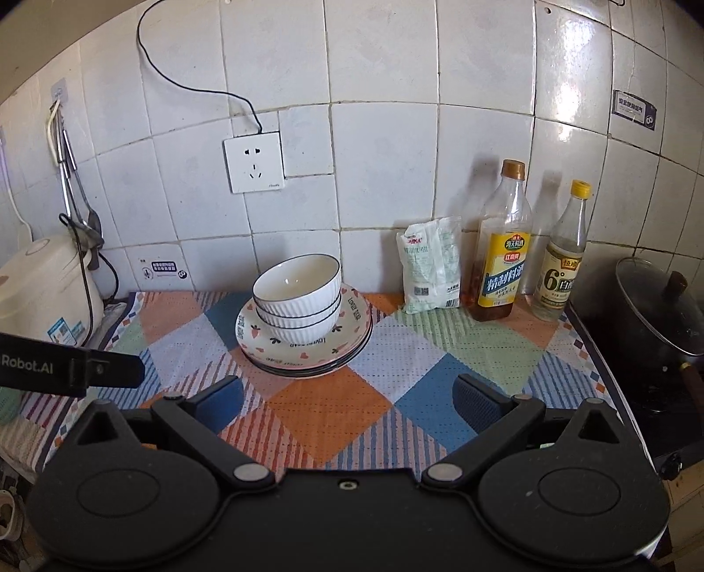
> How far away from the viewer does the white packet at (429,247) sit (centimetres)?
The camera is 49.7 centimetres from the white packet at (429,247).
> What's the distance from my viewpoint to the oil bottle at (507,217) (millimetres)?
About 421 millimetres.
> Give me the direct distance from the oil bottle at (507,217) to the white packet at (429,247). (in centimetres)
About 13.3 centimetres, straight-line.
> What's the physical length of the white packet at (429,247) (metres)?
Approximately 0.141 metres.
